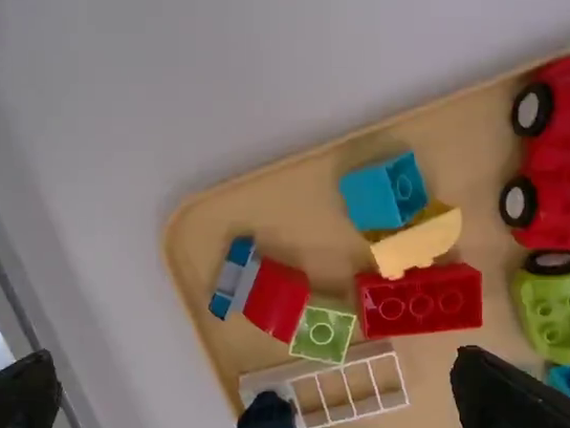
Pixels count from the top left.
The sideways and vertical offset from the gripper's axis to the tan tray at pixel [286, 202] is 18 millimeters right and 24 millimeters down.
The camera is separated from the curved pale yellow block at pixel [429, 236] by 211 millimeters.
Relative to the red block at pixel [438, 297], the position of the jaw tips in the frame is lower.
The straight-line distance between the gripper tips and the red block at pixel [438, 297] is 170 millimeters.
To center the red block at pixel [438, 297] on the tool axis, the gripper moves 103 millimeters right and 67 millimeters down.
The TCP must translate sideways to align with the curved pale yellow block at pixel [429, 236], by 89 millimeters right.
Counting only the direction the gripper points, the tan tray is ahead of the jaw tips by 153 millimeters.
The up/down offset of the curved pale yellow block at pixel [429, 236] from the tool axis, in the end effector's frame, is 27 millimeters down.
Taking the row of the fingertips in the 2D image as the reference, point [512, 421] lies below it.
